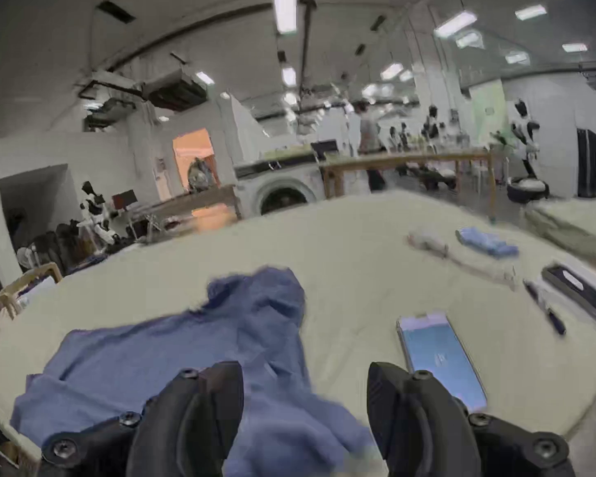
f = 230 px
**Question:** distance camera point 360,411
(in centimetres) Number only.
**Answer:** 19.2

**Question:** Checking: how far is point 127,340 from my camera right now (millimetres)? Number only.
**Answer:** 371

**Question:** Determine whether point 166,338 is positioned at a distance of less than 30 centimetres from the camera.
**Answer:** no

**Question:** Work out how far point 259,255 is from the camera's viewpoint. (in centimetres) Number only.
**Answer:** 70.2

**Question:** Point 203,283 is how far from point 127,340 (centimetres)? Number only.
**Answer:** 25.6

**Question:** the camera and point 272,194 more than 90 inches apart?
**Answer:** no

